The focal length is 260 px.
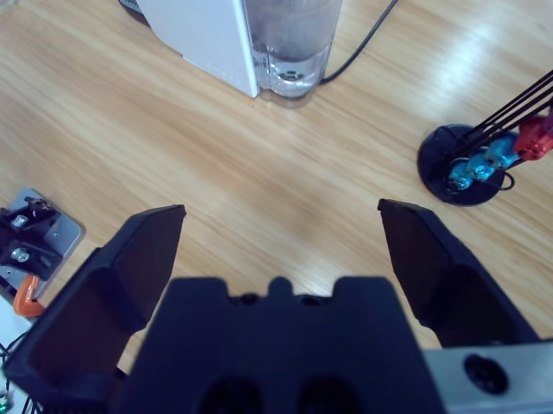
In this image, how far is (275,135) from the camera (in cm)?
34.8

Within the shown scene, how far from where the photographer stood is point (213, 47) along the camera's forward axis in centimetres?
29.8

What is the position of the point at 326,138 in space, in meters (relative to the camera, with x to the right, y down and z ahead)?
(0.058, -0.109, 0.346)

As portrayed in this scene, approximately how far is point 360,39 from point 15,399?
26.08 inches

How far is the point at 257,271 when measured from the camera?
0.32 metres

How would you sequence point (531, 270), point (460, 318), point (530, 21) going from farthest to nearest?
point (530, 21)
point (531, 270)
point (460, 318)

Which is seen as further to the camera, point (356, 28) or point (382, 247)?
point (356, 28)

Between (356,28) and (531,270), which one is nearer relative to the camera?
(531,270)

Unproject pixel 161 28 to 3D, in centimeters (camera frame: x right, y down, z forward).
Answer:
(-16.0, -25.1, 33.3)

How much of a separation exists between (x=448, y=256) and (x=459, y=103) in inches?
14.93

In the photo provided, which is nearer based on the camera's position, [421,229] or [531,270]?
[421,229]

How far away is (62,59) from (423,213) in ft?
1.74

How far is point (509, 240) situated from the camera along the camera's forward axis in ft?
1.05

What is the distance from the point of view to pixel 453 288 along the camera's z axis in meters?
0.07

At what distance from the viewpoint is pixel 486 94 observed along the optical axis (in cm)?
35.1

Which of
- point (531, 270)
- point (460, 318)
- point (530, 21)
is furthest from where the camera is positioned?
point (530, 21)

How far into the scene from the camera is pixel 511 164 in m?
0.24

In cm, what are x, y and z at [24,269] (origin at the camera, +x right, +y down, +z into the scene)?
(-30.7, 6.0, 29.6)

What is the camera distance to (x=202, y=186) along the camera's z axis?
33.8cm

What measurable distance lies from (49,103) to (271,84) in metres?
0.33

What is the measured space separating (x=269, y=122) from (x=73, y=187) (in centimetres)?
27.6

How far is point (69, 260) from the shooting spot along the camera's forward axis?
1.064 feet

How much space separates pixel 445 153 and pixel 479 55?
17.0cm
